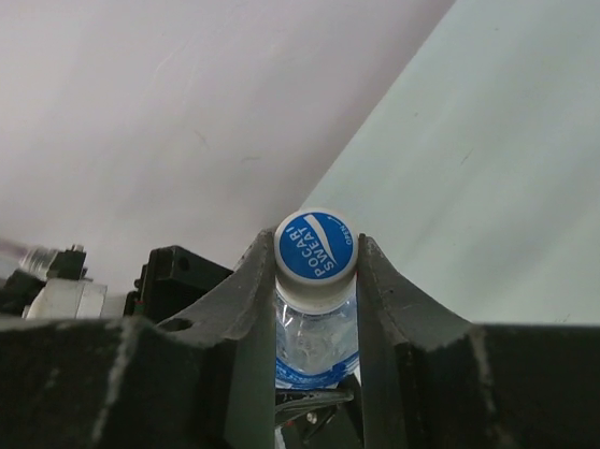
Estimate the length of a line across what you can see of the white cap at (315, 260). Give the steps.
Real size: about 3.7 cm
Endpoints: (315, 208), (315, 314)
Size in pixels = 314 - 208 = 106 px
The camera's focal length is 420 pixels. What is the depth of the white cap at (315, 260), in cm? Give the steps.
Distance = focal length * real size / size in pixels = 420 * 3.7 / 106 = 14.7 cm
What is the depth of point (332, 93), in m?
0.78
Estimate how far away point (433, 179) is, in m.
0.59
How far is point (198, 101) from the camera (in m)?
0.70
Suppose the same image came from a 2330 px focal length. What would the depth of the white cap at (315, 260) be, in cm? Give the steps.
Distance = focal length * real size / size in pixels = 2330 * 3.7 / 106 = 81.3 cm
